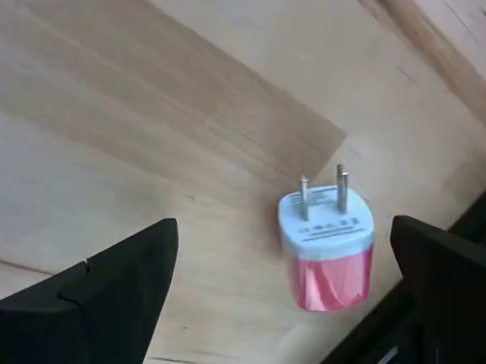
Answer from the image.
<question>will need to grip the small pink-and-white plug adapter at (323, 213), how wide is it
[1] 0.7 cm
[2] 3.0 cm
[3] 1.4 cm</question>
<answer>[2] 3.0 cm</answer>
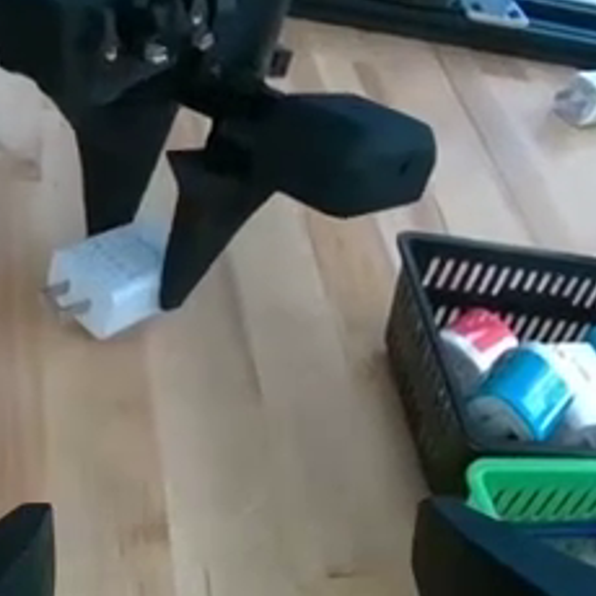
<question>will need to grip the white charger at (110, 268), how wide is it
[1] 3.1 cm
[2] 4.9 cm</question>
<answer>[2] 4.9 cm</answer>
